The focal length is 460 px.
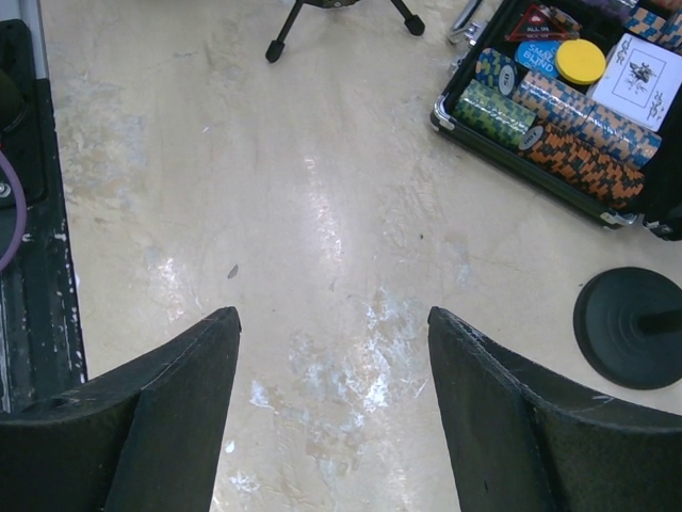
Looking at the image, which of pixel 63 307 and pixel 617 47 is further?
pixel 617 47

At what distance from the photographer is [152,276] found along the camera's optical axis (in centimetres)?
41.8

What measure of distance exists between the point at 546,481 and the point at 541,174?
0.395m

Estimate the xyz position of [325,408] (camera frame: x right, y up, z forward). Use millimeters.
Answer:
(-13, -131, 395)

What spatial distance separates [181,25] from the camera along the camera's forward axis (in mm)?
483

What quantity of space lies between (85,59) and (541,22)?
46.9cm

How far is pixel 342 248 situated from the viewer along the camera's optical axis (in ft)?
1.413

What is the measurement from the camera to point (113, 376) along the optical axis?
0.090 metres

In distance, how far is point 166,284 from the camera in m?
0.416

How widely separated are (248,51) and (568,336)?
41.9 cm

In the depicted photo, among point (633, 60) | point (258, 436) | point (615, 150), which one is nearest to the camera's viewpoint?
point (258, 436)

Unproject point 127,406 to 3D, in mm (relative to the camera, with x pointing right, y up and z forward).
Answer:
(-34, -24, 73)

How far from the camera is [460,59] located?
44.1 centimetres

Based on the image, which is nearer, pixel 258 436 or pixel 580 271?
pixel 258 436

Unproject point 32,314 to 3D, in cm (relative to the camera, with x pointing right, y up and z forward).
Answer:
(-27.2, -5.1, 40.2)

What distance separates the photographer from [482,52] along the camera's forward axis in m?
0.442

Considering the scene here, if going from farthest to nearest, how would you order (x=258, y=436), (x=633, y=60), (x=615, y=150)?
(x=633, y=60), (x=615, y=150), (x=258, y=436)

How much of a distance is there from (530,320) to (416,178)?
169 mm

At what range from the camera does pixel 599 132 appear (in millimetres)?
422

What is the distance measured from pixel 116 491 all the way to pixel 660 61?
57.4 cm

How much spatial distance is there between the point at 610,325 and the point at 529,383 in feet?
1.252

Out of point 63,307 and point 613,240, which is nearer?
point 63,307

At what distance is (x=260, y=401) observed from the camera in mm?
395
